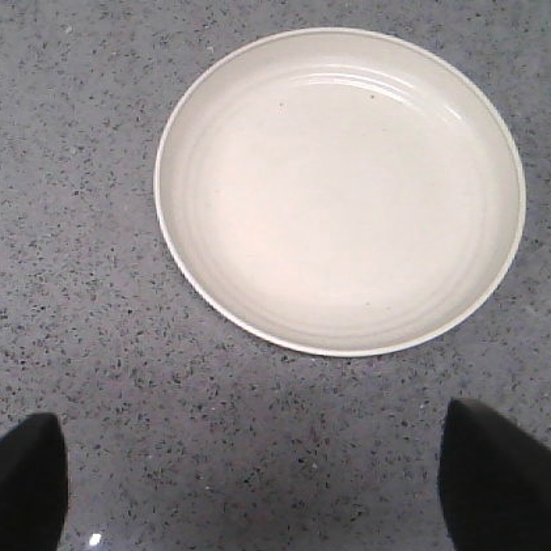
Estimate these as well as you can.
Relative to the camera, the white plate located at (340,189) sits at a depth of 0.364 m.
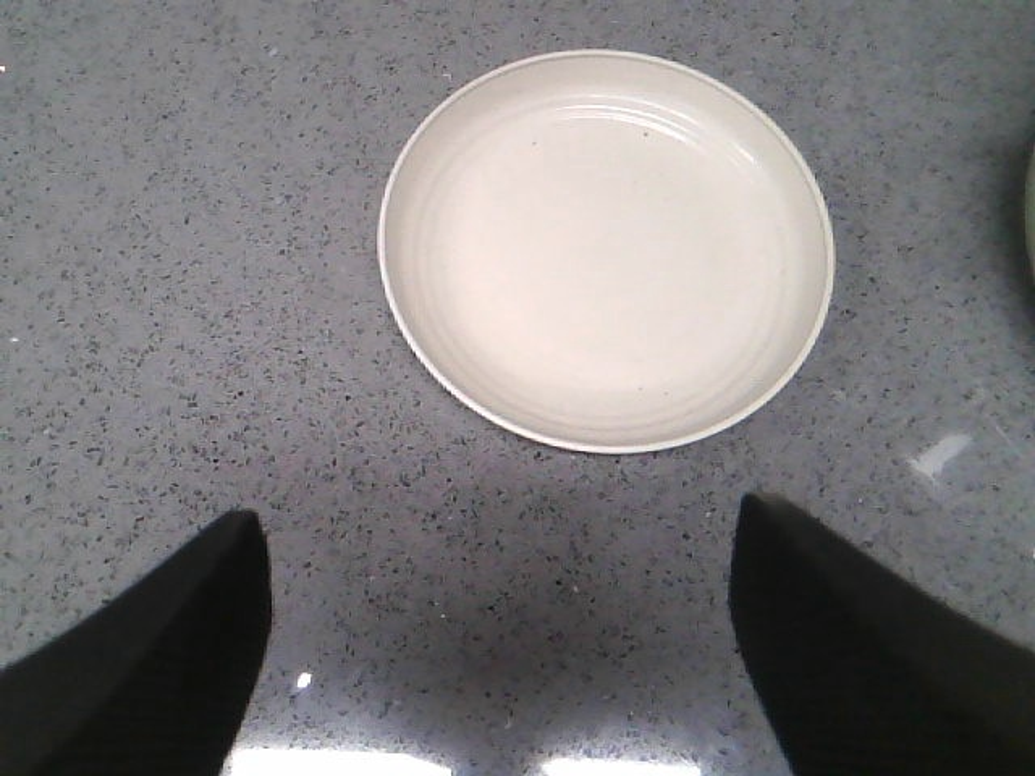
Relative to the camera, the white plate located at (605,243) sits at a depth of 0.367 m.
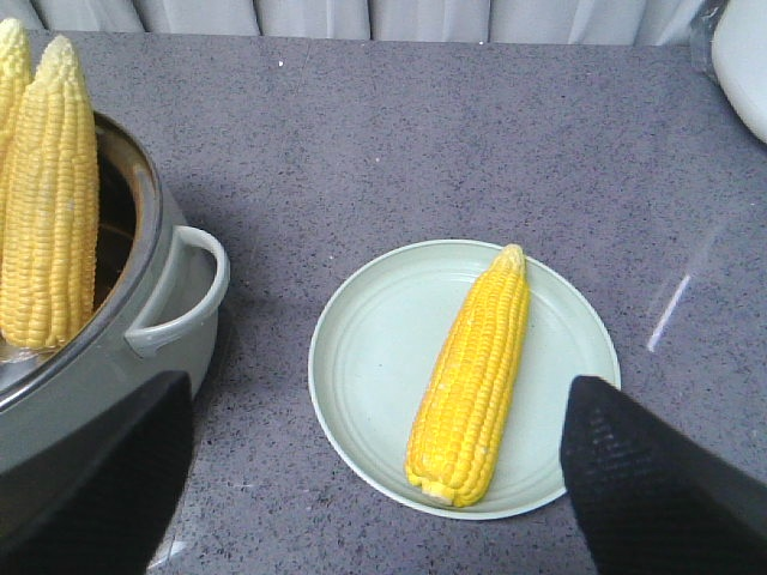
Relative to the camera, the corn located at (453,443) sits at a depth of 0.327 m.
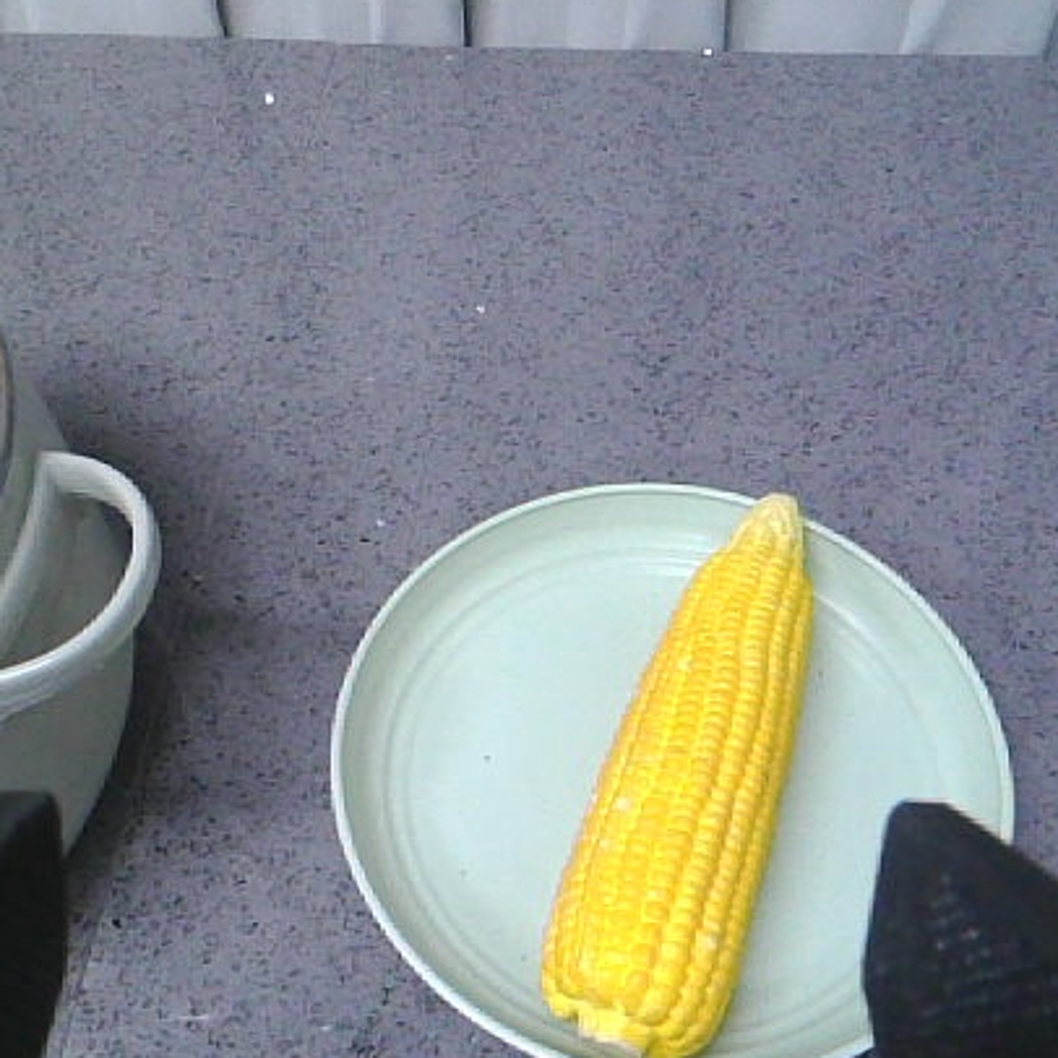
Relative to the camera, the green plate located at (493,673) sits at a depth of 0.416 m.
